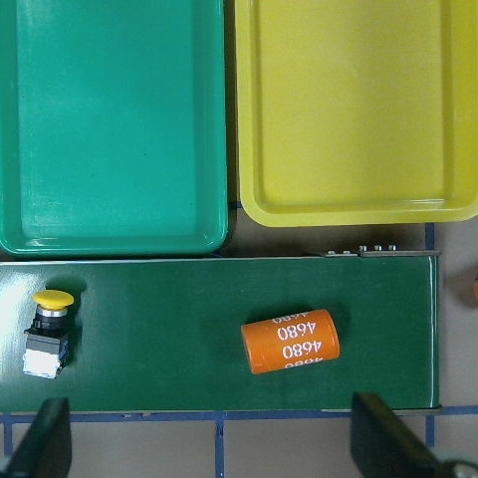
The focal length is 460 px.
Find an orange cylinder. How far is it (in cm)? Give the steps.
Pixel: (298, 339)
Opposite edges: (246, 350), (336, 331)
Span in pixels = √((336 - 246)² + (350 - 331)²) = 92 px
Actual span ≈ 8.6 cm
Distance = focal length × actual span / span in pixels = 460 × 8.6 / 92 = 43.0 cm
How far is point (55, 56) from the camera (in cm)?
51.6
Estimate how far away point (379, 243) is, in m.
0.516
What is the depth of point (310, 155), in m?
0.512
